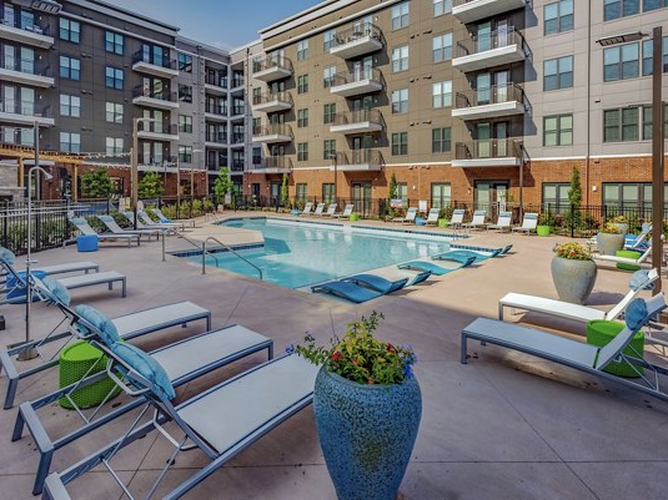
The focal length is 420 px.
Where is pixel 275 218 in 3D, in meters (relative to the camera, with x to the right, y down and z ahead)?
(-4.12, -2.19, 29.55)

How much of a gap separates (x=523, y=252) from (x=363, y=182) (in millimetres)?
18586

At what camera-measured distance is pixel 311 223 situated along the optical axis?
26.5 meters

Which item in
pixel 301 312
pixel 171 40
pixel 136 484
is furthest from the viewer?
pixel 171 40

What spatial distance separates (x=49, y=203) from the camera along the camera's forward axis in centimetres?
1649

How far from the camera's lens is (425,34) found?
27781 millimetres

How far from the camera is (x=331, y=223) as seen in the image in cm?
2592

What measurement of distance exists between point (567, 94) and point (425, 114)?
843 centimetres

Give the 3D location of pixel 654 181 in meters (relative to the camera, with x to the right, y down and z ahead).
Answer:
(5.23, -1.12, 6.93)

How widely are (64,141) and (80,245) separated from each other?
24988 mm

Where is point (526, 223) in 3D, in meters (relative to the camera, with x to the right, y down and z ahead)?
(9.44, -1.29, 20.83)

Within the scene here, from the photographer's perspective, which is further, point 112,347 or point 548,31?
point 548,31

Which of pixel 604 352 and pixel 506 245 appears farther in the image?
pixel 506 245

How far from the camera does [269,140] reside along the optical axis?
37253 mm

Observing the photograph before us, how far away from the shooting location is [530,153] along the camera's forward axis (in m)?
23.6

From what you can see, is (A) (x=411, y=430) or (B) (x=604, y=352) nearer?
(A) (x=411, y=430)

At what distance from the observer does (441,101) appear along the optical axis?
89.0 feet

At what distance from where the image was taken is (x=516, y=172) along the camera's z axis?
2411 cm

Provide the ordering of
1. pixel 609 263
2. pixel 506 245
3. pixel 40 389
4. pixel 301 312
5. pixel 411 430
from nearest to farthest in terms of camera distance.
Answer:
pixel 411 430 → pixel 40 389 → pixel 301 312 → pixel 609 263 → pixel 506 245

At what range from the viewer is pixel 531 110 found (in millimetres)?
23474

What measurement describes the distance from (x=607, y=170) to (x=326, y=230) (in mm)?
14794

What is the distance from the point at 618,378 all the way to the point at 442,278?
20.1 ft

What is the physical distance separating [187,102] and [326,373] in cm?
4559
